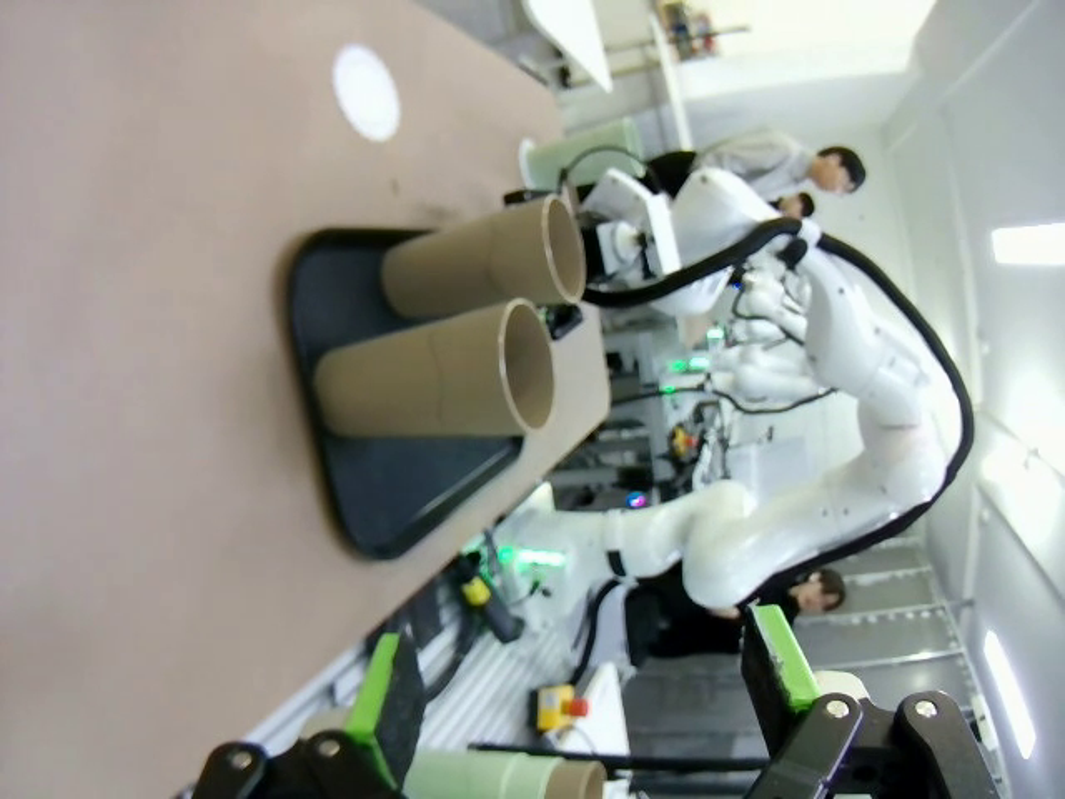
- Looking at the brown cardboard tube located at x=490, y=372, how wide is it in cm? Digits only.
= 7.2
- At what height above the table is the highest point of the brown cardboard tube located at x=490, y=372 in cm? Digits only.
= 16.1
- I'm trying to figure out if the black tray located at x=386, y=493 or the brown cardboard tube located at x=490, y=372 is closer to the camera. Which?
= brown cardboard tube
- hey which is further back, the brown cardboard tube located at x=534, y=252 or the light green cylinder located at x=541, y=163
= light green cylinder
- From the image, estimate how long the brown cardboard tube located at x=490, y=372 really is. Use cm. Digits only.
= 16.8
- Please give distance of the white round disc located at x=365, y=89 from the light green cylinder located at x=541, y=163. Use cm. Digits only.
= 37.7
